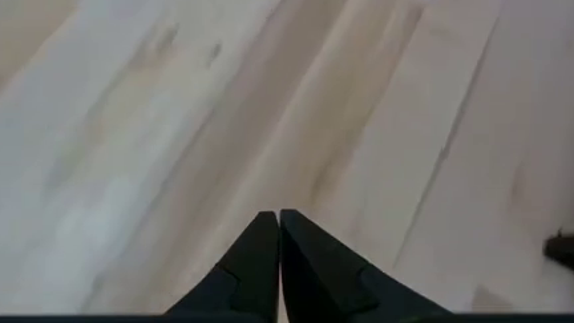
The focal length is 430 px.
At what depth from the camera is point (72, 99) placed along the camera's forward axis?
0.702 ft

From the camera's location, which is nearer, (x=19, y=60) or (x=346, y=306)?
(x=346, y=306)

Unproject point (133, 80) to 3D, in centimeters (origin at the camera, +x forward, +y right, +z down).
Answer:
(22.5, -8.3, -4.4)

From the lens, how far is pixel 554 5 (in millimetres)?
305

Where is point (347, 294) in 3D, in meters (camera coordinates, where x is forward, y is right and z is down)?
(0.066, 0.009, 0.020)

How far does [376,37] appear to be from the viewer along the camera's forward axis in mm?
267

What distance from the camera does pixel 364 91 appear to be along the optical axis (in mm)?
255

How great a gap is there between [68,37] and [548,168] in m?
0.282

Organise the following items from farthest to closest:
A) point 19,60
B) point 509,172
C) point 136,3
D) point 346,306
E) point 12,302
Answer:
point 509,172 > point 136,3 > point 19,60 > point 12,302 > point 346,306

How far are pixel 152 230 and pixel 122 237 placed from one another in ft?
0.047

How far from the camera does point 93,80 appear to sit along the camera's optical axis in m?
0.220

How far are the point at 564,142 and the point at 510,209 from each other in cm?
5.9

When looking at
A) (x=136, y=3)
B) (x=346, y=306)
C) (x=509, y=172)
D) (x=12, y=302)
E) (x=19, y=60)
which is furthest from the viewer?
(x=509, y=172)

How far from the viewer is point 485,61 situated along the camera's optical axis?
27.9 centimetres

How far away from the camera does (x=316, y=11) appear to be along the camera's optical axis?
0.866ft

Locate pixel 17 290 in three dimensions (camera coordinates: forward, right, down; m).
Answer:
(0.183, -0.123, 0.059)

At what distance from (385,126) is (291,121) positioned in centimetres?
5.4

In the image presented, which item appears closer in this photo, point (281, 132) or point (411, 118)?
point (281, 132)

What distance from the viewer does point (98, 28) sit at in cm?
22.9

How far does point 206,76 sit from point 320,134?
0.233 feet

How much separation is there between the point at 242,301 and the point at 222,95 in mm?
184

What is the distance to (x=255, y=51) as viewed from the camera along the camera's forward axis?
0.809ft
